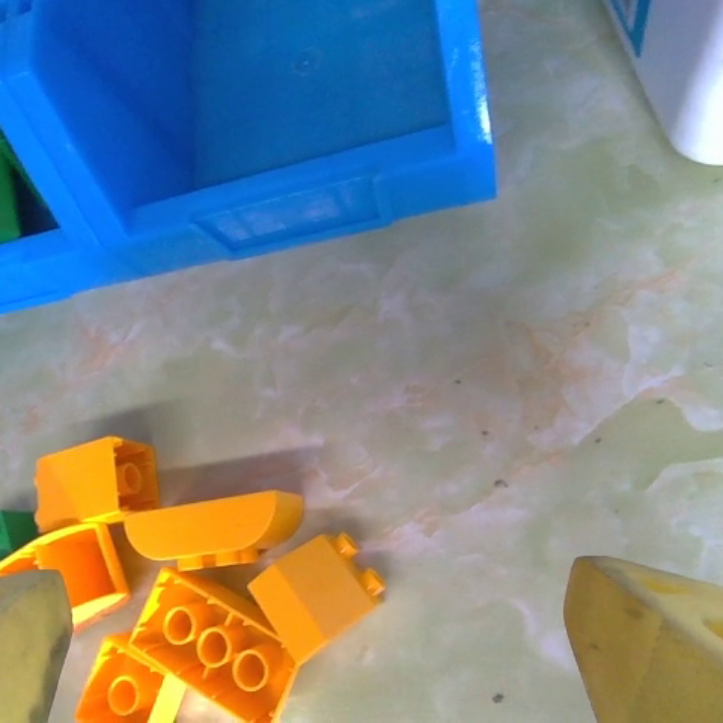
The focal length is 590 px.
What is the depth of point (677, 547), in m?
0.192
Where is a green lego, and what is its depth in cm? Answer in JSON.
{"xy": [8, 530], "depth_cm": 25.8}
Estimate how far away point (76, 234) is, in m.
0.234
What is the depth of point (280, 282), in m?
0.269
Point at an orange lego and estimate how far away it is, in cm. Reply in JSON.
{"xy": [312, 594], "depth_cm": 19.9}
